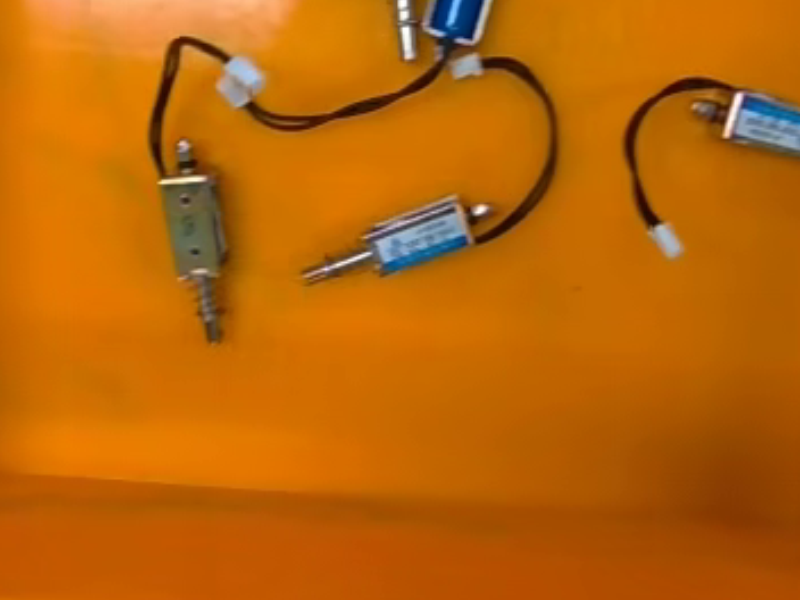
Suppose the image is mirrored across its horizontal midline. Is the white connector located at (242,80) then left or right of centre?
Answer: Left
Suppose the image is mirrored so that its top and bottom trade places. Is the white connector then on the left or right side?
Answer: Left
